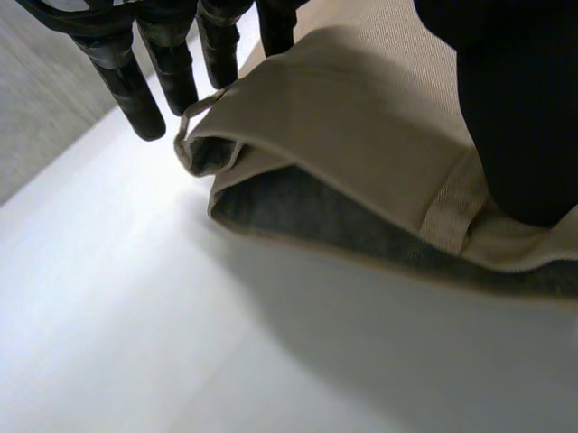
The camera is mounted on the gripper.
how far away is the surface at (137, 213) from the surface at (90, 336)
A rough figure will do.
Answer: around 0.10 meters
Of the two, the surface at (49, 347) and the surface at (161, 179), which one is farther back?
Answer: the surface at (161, 179)
Figure out whether the surface at (137, 213) or the surface at (69, 326) is nearer the camera.
Answer: the surface at (69, 326)
Could you work out the distance between the surface at (174, 234) and the surface at (49, 347)? A rough figure will do.
Answer: around 0.09 meters
Say which is nearer to the lens: the surface at (90, 336) or the surface at (81, 299).
Answer: the surface at (90, 336)
In this picture, how far from the camera is the surface at (174, 234)? A rough figure will do.
Answer: around 0.22 meters
